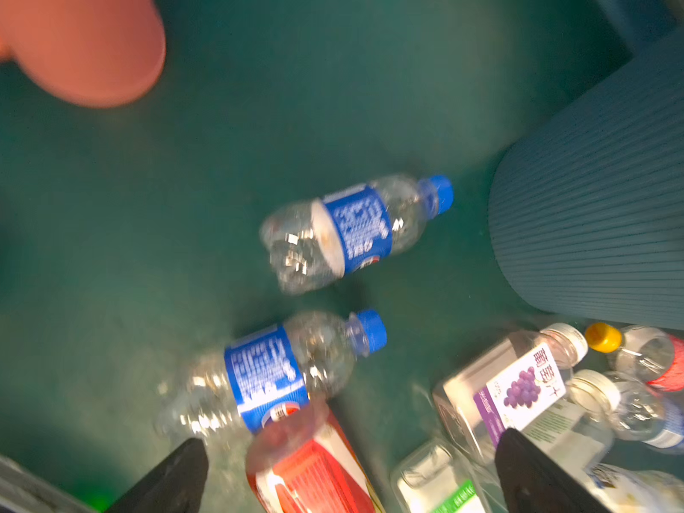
[request] Q: how far are the fingertips from the blue-capped bottle seen at 333,234?
[A] 13.1 centimeters
[B] 3.5 centimeters
[C] 5.4 centimeters
[D] 8.4 centimeters
[reply] A
[request] What is the depth gap between the gripper fingertips and the white-labelled bottle seen at 647,417, along the approach direction only?
[A] 27.0 centimeters
[B] 19.0 centimeters
[C] 13.4 centimeters
[reply] C
[request] how far to strafe and how far to raise or lower to aim at the pink watering can
[A] left 14.5 centimeters / down 12.5 centimeters
[B] left 14.5 centimeters / up 12.5 centimeters
[C] right 14.5 centimeters / up 12.5 centimeters
[D] right 14.5 centimeters / down 12.5 centimeters
[reply] B
[request] Where's the white-labelled bottle seen at 647,417 relative to the claw, left or right?
[A] right
[B] left
[reply] A
[request] What's the approach distance from the fingertips to the pink watering can?
[A] 14.5 centimeters
[B] 25.8 centimeters
[C] 8.2 centimeters
[D] 4.6 centimeters
[reply] A
